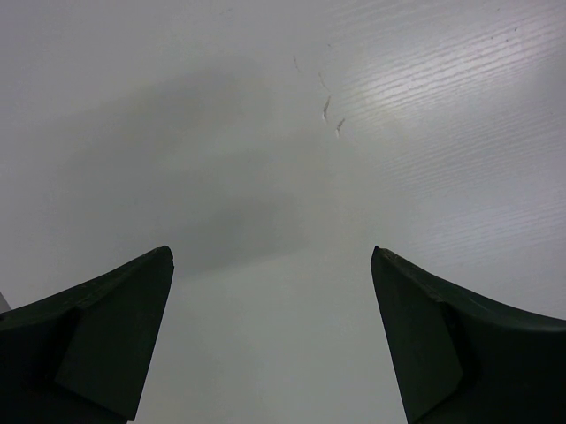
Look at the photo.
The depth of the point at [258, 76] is 26 centimeters.
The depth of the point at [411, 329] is 10 centimeters.
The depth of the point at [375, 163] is 27 centimeters.
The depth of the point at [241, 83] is 26 centimeters.
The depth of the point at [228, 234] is 30 centimeters.
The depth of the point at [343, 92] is 26 centimeters.
